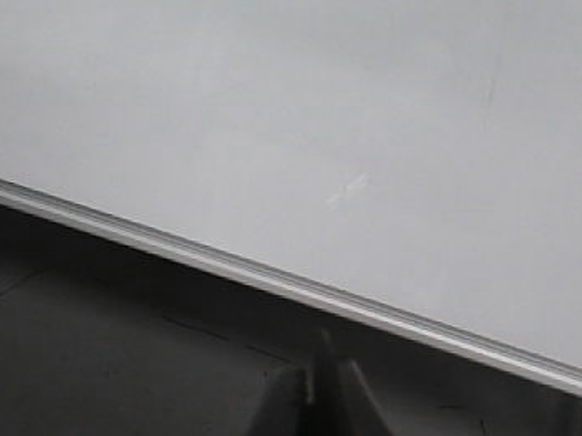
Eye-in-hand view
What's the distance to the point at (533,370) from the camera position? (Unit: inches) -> 18.9 in
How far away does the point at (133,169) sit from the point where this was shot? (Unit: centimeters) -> 49.9 cm
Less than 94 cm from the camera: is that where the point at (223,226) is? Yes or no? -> yes
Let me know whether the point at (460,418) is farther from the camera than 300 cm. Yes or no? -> no
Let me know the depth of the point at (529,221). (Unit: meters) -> 0.444 m
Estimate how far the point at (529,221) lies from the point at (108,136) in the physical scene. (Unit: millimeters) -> 250 mm
